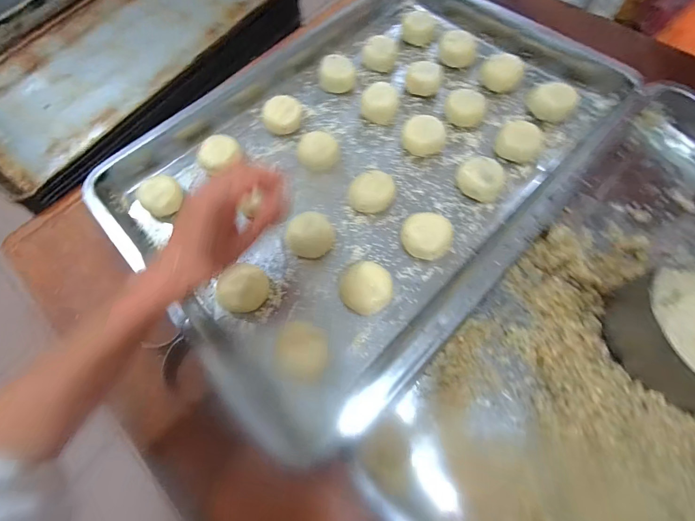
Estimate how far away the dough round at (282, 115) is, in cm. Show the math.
Edges: (261, 115), (303, 115)
Real size ≈ 5.7 cm
Size in the image = 303 − 261 = 42 px
Focal length ≈ 330 px
Distance from the camera = focal length × real size / size in the image = 330 × 5.7 / 42 = 44.8 cm
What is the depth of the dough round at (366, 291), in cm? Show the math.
Edges: (366, 260), (366, 316)
Real size ≈ 5.8 cm
Size in the image = 316 − 260 = 56 px
Distance from the camera = focal length × real size / size in the image = 330 × 5.8 / 56 = 34.2 cm
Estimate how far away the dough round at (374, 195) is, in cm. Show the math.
Edges: (348, 192), (396, 192)
Real size ≈ 5.6 cm
Size in the image = 396 − 348 = 48 px
Distance from the camera = focal length × real size / size in the image = 330 × 5.6 / 48 = 38.5 cm
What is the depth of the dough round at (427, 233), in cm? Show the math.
Edges: (400, 236), (453, 236)
Real size ≈ 5.9 cm
Size in the image = 453 − 400 = 53 px
Distance from the camera = focal length × real size / size in the image = 330 × 5.9 / 53 = 36.7 cm
